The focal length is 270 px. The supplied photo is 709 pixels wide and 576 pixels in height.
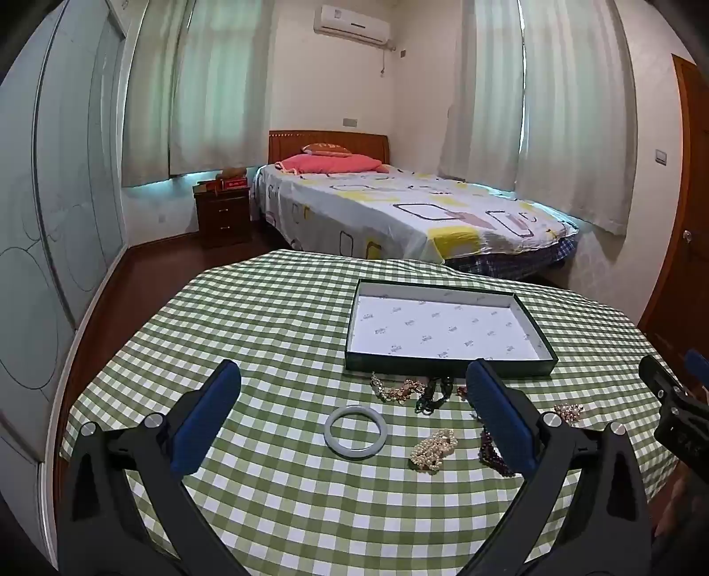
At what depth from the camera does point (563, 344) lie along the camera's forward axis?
405 mm

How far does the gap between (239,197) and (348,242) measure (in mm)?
1388

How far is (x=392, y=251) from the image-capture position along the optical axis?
32.91 inches

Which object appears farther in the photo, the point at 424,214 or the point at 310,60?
the point at 310,60

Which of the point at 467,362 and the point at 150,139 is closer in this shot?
the point at 467,362

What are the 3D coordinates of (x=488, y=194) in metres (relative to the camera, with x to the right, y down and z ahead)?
(0.958, -0.655, 1.697)

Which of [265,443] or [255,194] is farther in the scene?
[255,194]

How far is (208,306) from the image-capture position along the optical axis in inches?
18.55

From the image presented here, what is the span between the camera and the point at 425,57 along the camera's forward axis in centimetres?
196.1

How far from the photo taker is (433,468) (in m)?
0.224

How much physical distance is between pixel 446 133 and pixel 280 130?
1511 millimetres

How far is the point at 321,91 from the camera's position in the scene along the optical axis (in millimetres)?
2227

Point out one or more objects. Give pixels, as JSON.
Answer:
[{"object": "gold-toned chain", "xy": [394, 390]}, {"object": "jade bangle", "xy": [355, 432]}]

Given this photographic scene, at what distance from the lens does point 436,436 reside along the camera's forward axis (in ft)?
0.827

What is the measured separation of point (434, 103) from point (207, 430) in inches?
111.46

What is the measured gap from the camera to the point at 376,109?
102.30 inches

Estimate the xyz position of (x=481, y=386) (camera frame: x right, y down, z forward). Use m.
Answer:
(0.051, 0.040, 0.096)

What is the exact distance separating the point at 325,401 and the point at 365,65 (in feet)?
10.546
